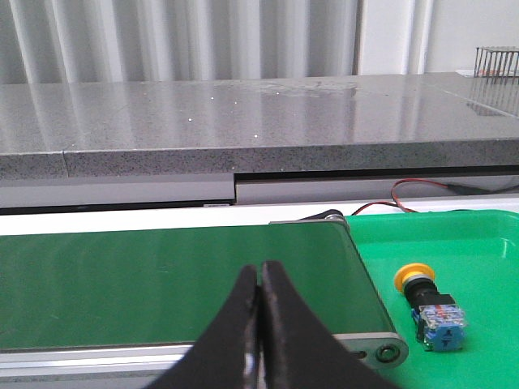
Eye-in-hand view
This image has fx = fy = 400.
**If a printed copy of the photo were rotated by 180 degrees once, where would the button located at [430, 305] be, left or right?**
Left.

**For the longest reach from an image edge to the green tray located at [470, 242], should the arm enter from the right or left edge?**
Left.

